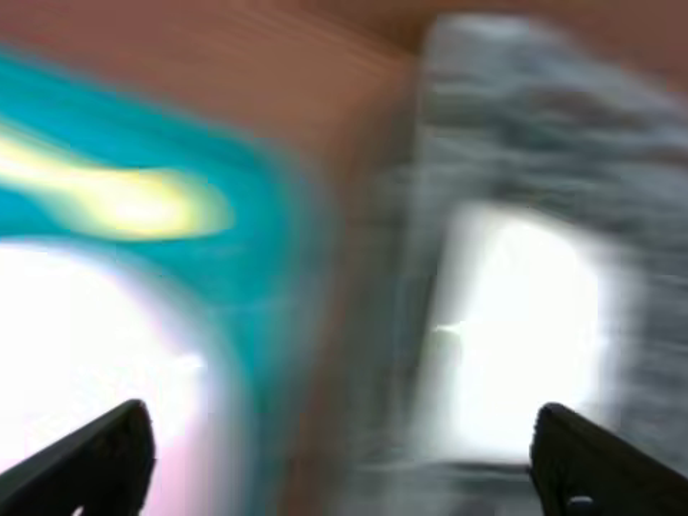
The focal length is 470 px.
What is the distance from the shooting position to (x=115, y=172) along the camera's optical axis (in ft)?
0.78

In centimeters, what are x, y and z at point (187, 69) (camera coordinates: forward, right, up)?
(26.2, -8.9, 10.7)

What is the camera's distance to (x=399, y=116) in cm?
29.6

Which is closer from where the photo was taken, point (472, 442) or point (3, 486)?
point (3, 486)

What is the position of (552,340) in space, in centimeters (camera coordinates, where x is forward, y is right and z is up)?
(28.7, 12.9, -5.1)

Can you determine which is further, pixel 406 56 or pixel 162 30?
pixel 406 56

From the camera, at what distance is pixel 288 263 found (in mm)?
259

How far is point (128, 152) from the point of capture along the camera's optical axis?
9.50 inches

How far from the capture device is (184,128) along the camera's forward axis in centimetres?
25.4

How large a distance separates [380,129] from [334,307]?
0.12 meters

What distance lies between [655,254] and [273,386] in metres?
0.28

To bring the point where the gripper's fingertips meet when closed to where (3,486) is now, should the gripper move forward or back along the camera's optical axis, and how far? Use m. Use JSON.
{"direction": "back", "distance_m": 0.035}

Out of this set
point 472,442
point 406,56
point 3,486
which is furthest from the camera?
point 406,56

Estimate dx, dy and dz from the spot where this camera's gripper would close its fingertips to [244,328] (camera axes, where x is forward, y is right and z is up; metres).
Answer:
(0.150, -0.052, -0.003)

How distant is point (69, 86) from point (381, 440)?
9.43 inches

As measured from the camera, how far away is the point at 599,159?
0.32 m

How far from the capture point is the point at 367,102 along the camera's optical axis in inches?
11.77

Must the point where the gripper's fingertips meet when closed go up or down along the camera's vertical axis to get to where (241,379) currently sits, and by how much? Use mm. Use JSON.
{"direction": "down", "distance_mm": 28}

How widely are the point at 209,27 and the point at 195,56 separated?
0.02 m

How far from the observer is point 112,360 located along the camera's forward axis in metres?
0.22

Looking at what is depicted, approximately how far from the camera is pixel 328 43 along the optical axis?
298 millimetres

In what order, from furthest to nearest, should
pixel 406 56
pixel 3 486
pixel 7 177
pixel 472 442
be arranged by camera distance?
pixel 406 56 → pixel 472 442 → pixel 7 177 → pixel 3 486

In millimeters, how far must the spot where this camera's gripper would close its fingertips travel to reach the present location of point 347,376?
166

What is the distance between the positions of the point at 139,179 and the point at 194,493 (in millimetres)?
159

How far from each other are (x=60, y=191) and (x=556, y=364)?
0.29 m

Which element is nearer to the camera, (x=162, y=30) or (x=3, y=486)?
(x=3, y=486)

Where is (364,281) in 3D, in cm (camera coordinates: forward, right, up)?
(26.9, 1.2, -1.4)
